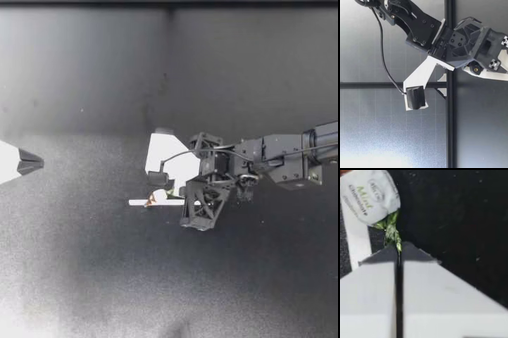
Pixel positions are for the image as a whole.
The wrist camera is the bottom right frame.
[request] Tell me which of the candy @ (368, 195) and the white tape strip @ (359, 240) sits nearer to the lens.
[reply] the candy
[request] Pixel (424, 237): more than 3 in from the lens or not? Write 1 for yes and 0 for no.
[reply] 1
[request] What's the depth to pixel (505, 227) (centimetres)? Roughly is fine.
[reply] 16 cm
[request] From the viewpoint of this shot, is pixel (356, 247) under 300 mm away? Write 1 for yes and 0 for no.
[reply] 1
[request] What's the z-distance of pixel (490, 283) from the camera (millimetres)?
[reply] 165 mm
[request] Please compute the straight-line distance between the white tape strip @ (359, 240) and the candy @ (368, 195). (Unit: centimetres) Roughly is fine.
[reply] 3 cm
